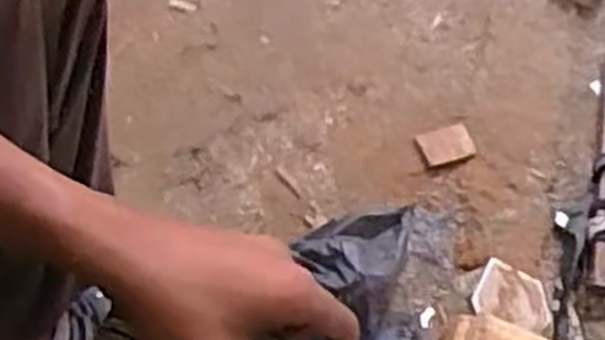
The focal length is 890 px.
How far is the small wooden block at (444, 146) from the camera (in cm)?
100.4
